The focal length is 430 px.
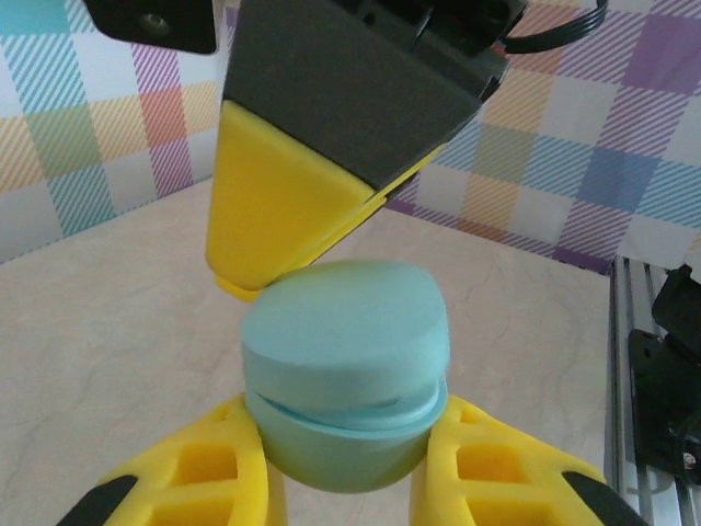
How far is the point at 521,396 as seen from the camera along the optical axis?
1.421 ft

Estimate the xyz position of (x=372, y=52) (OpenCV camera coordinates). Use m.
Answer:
(0.006, -0.043, 0.086)

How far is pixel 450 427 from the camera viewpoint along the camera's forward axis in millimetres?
72

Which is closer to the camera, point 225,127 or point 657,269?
point 225,127

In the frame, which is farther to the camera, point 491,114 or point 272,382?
point 491,114

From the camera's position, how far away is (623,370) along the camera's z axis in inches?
18.67

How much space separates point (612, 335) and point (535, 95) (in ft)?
1.229

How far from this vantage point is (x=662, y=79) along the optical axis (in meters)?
0.580

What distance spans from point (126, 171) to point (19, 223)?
177 mm

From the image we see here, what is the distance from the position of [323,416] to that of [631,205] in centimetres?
75.3

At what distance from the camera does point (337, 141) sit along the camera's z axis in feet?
0.279

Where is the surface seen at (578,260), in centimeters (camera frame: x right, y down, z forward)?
(40.2, -0.7, 73.3)

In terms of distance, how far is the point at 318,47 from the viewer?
8.5 centimetres

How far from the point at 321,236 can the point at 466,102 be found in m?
0.041

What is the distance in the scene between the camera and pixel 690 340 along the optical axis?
37.6 centimetres

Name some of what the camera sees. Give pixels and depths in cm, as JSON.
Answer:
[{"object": "pale teal charging case", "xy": [345, 372], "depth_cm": 6.6}]

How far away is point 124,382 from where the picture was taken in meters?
0.406

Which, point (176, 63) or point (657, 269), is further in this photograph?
point (176, 63)
